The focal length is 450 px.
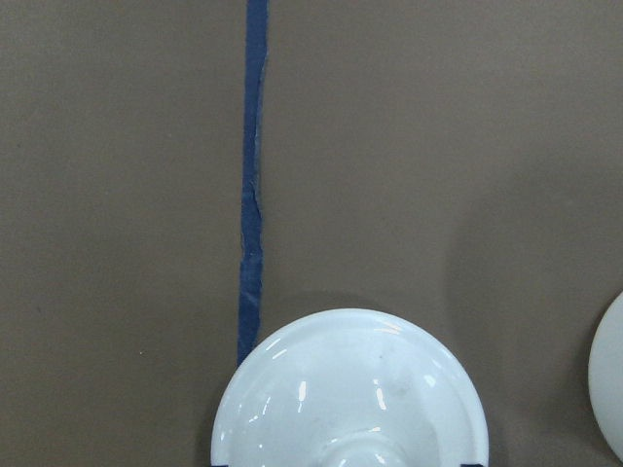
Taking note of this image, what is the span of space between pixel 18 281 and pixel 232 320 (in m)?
0.092

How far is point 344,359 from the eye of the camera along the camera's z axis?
0.185 m

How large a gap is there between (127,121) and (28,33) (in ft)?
0.195

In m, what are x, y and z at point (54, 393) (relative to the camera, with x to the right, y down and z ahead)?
(-0.108, 0.066, 0.189)

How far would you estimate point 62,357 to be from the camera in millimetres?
190

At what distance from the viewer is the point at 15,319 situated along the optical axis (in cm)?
19.0

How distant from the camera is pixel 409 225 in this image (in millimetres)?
198

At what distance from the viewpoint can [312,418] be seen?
7.24 inches

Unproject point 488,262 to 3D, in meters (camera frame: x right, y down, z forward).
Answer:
(0.078, 0.012, 0.199)

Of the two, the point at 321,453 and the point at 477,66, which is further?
the point at 477,66

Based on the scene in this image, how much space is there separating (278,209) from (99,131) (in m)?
0.085

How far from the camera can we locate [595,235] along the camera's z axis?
202 mm

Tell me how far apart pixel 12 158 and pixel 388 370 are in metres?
0.184

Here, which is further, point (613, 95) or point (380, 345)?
point (613, 95)

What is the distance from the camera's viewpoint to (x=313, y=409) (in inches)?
7.24

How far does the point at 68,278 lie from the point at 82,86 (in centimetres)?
8.4

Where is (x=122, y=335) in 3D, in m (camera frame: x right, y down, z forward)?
(-0.080, 0.042, 0.191)

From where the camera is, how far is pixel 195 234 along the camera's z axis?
0.639 ft

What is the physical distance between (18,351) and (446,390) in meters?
0.180

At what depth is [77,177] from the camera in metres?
0.195
